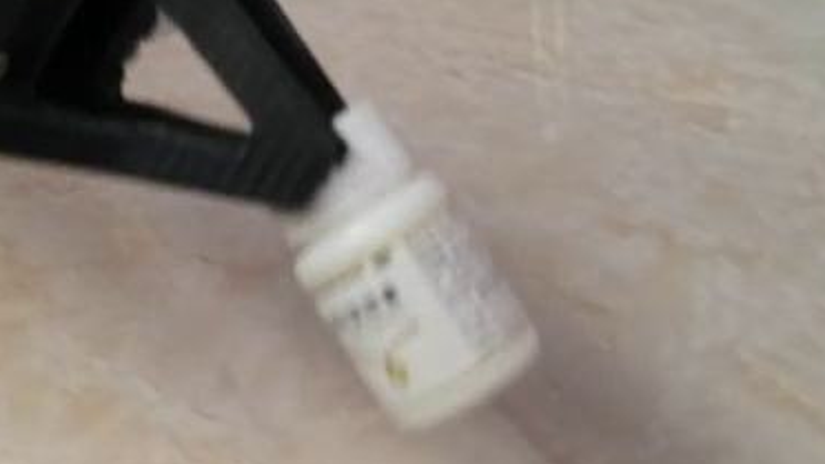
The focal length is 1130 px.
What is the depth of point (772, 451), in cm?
37.6
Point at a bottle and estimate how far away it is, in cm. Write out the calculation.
Location: (409, 289)
Edges: (333, 177), (482, 401)
Apparent size = √((482 − 333)² + (401 − 177)²) = 269 px
Physical size ≈ 5.0 cm
Distance = focal length × physical size ÷ apparent size = 1130 × 5.0 ÷ 269 = 21.0 cm
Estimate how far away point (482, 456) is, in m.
0.401
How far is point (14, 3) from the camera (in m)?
0.195
